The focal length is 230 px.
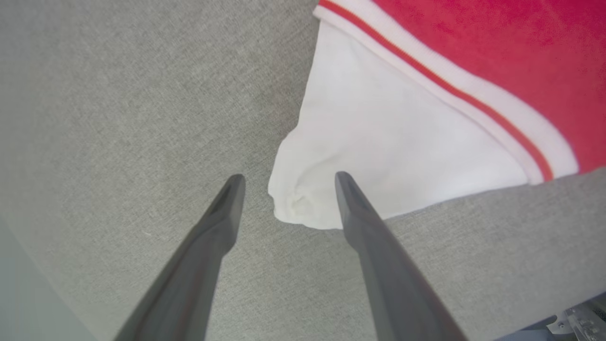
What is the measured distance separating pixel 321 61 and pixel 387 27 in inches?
1.41

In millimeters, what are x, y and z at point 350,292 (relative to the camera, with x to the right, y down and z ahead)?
(36, 92, 165)

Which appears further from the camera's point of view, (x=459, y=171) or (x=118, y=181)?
(x=118, y=181)

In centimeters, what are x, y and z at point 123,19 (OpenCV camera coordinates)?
(-11.2, -9.3, 14.2)

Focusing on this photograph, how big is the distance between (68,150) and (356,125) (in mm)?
216

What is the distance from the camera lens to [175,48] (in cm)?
13.9

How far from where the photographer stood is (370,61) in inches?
4.70

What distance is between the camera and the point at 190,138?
151mm

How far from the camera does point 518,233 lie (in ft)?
0.457

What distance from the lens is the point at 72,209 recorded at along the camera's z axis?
18.7 cm

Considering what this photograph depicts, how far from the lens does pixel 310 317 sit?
0.176m

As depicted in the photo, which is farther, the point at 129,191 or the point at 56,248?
the point at 56,248

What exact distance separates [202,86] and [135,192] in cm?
9.6

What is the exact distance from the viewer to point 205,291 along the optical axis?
0.064m

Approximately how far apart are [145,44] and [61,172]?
13.2 centimetres

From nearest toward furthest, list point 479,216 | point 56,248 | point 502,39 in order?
point 502,39 → point 479,216 → point 56,248

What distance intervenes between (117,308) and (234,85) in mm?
235

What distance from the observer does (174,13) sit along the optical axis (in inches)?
5.30

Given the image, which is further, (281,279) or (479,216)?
(281,279)

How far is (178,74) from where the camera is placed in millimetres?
142

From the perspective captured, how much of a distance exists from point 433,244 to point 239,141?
0.140 metres

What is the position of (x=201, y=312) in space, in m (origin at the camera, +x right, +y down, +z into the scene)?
(-0.027, 0.040, 0.062)

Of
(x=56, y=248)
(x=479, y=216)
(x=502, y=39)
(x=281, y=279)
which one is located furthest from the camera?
(x=56, y=248)
